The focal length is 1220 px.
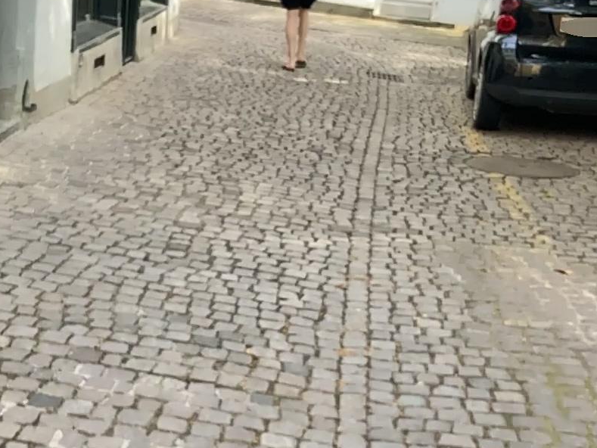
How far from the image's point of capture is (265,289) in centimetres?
479

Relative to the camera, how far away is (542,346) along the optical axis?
448 cm

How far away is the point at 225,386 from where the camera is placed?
375cm

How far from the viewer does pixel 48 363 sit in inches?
146

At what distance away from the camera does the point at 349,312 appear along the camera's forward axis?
4.67m
